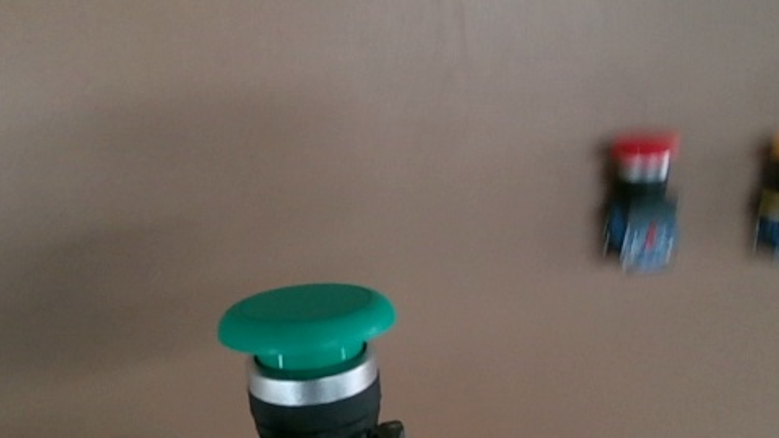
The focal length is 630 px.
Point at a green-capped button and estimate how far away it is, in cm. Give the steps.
Pixel: (307, 328)
Opposite edges: (218, 330), (383, 330)
Size in the image = 383 - 218 = 165 px
Actual size ≈ 3.7 cm
Distance from the camera = focal length * actual size / size in the image = 630 * 3.7 / 165 = 14.1 cm
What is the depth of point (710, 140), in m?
0.393
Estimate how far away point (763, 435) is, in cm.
46.1
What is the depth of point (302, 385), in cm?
13.5
